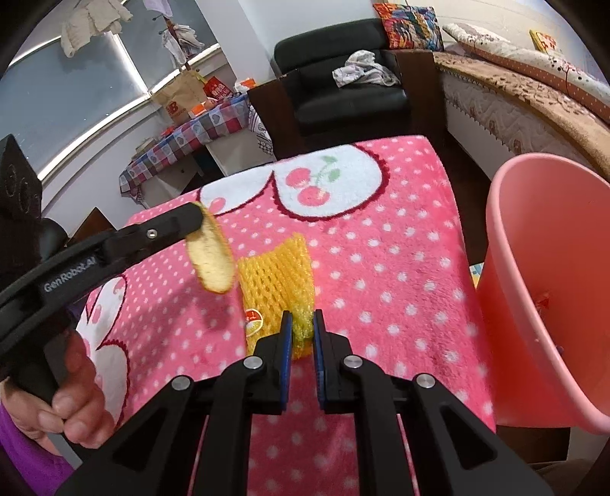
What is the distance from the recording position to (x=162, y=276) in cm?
23.0

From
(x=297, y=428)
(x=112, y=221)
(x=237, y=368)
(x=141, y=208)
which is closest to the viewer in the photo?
(x=237, y=368)

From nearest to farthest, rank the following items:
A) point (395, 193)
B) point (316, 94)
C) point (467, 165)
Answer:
point (395, 193) < point (467, 165) < point (316, 94)

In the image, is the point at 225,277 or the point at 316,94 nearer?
the point at 225,277

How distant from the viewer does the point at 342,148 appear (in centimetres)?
23.5

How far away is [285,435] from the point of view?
0.328 ft

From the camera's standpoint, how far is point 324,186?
0.717ft

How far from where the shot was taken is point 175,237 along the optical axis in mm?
124

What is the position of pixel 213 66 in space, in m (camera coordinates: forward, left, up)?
(1.295, 0.714, 1.527)

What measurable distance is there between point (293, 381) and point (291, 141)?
1.18m

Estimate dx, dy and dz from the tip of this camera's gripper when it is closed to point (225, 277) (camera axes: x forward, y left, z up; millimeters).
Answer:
(2, 46, 26)

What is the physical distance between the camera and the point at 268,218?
0.730ft

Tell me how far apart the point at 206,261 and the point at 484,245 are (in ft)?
2.66

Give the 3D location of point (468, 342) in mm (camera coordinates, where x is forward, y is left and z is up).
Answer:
(89, -81, -41)

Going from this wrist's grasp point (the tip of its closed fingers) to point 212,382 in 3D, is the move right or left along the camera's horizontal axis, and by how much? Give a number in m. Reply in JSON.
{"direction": "left", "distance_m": 0.034}

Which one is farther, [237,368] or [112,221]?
[112,221]

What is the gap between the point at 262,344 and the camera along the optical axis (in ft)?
0.31

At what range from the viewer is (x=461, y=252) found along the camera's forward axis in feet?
0.40

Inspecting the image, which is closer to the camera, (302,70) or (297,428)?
(297,428)

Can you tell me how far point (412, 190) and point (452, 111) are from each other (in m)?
1.03

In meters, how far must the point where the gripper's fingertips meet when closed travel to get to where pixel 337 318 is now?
0.02

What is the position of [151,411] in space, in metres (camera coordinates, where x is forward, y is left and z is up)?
(0.049, 0.046, -0.047)

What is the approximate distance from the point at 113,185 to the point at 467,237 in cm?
223.6

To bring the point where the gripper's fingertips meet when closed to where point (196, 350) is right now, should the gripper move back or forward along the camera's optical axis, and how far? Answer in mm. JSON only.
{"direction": "forward", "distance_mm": 27}

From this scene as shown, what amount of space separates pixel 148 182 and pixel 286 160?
171.0 centimetres

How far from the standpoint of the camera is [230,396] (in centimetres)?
6.0

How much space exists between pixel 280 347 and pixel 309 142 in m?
1.17
